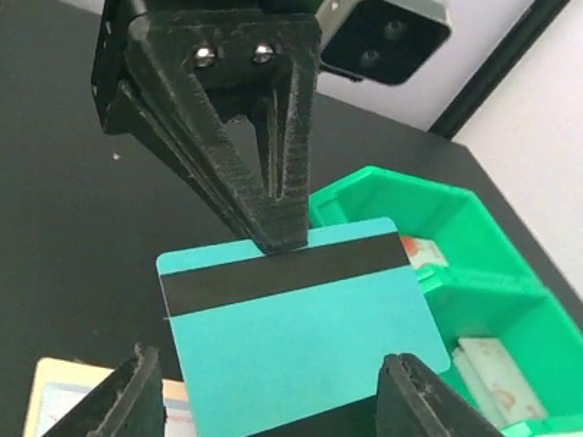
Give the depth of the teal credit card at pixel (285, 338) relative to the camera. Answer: roughly 16.4 centimetres
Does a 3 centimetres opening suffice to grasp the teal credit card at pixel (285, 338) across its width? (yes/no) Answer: no
